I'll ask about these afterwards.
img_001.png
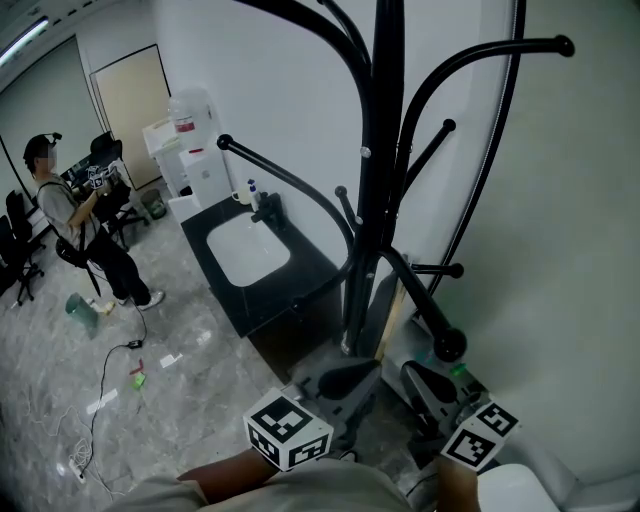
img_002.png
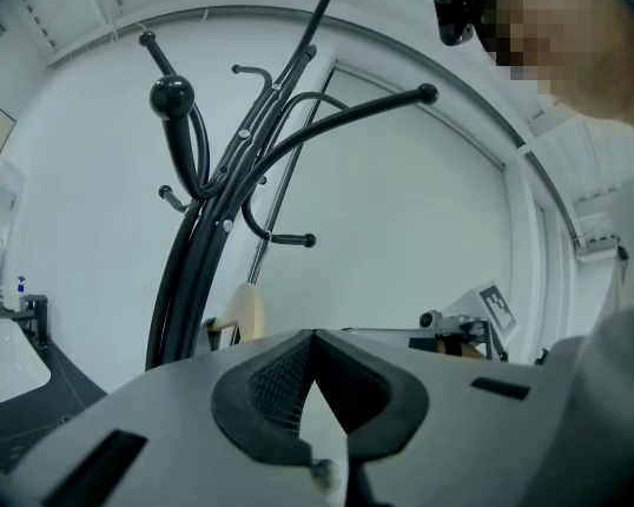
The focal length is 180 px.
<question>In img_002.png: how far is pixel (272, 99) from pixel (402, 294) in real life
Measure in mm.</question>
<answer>748 millimetres</answer>
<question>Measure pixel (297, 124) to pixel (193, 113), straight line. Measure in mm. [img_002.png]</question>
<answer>482 millimetres</answer>
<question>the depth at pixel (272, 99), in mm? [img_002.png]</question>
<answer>179 millimetres</answer>
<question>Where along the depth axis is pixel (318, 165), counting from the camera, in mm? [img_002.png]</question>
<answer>684 millimetres</answer>
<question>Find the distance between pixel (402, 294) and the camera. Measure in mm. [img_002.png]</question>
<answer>689 millimetres</answer>
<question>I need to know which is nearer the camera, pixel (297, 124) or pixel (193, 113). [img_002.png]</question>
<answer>pixel (193, 113)</answer>
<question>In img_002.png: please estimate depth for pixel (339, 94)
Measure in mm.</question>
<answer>768 millimetres</answer>
